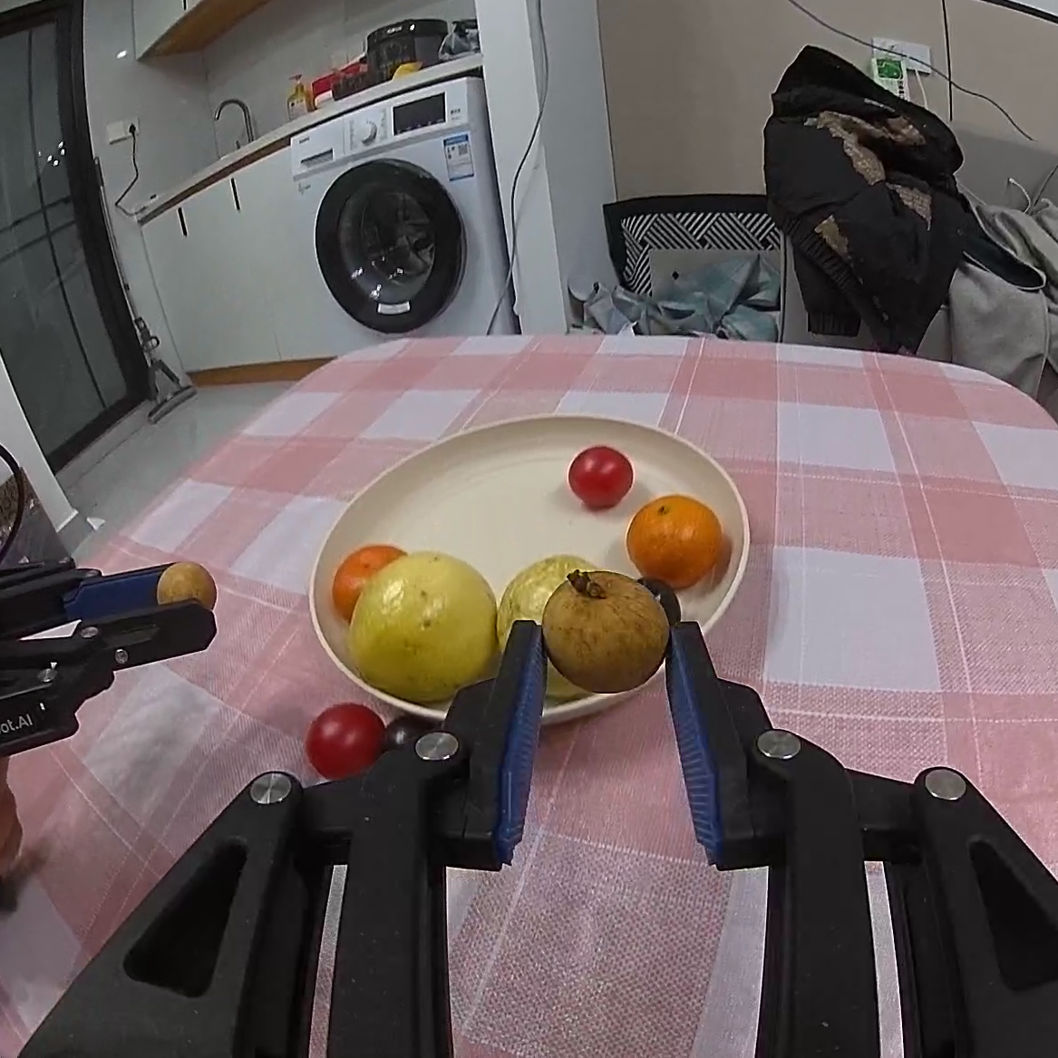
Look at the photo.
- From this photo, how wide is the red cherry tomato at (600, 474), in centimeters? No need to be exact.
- 3cm
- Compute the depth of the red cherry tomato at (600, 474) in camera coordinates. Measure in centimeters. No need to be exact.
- 27cm
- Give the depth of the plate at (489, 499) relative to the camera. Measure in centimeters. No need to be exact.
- 30cm
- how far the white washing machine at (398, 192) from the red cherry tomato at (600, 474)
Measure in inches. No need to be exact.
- 50in
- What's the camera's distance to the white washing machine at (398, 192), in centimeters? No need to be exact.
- 116cm
